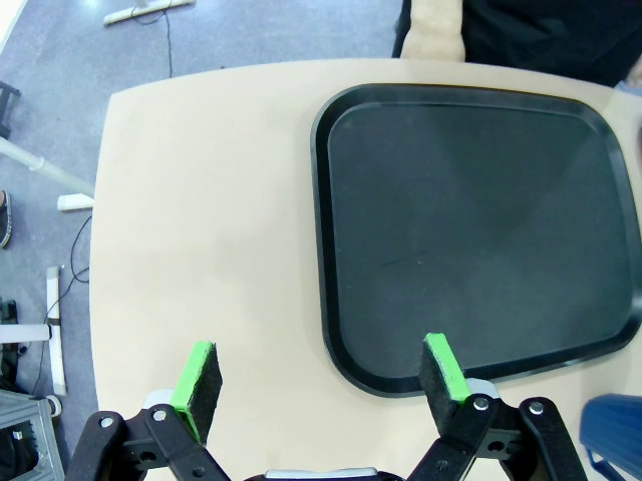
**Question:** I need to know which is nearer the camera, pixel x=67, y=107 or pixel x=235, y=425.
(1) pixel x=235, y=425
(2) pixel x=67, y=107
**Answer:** (1) pixel x=235, y=425

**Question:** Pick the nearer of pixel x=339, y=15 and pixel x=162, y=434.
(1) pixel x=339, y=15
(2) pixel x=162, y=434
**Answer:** (2) pixel x=162, y=434

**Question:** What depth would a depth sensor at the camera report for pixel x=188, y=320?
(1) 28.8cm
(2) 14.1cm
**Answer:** (1) 28.8cm

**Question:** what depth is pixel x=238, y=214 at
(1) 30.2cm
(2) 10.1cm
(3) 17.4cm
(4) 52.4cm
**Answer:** (1) 30.2cm

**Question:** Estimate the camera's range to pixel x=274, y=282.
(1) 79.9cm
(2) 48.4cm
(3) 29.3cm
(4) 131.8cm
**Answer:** (3) 29.3cm

